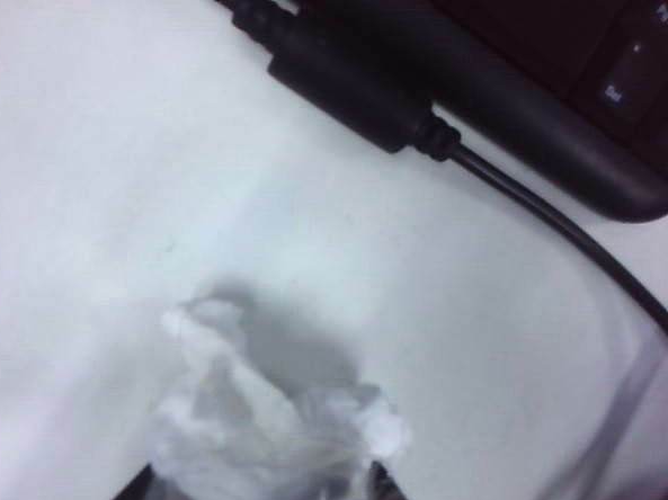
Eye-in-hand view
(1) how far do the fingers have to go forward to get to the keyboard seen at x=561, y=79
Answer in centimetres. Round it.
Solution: 6 cm more.
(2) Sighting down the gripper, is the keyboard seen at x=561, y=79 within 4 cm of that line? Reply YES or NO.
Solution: NO
